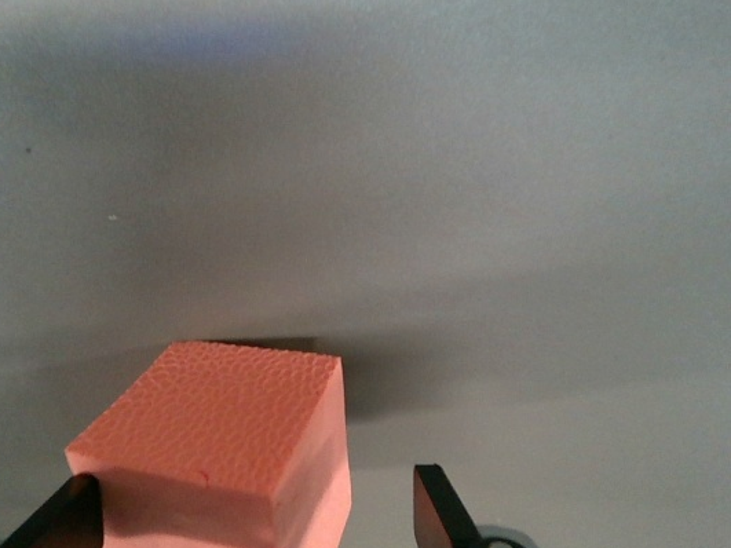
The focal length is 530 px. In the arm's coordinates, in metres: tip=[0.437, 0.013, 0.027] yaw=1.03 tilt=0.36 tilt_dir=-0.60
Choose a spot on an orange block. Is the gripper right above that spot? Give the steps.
Orange block: at (220, 413)
Where the gripper would land: (258, 476)
Error right in the picture ~ -0.010 m
Error up in the picture ~ 0.026 m
Picture right, in the arm's axes = (cos(yaw), sin(yaw)) = (cos(1.03), sin(1.03)) = (0.515, 0.857)
Picture up, in the arm's axes = (-sin(yaw), cos(yaw)) = (-0.857, 0.515)
Move = error right * picture right + error up * picture up = -0.010 * (0.515, 0.857) + 0.026 * (-0.857, 0.515) = (-0.027, 0.005) m
New position = tip + move = (0.437, 0.013) + (-0.027, 0.005) = (0.410, 0.018) m
Distance to move = sqrt((-0.027)**2 + 0.005**2) = 0.027 m
Lined up (within 0.02 m)? 0.027 >= 0.02, so no
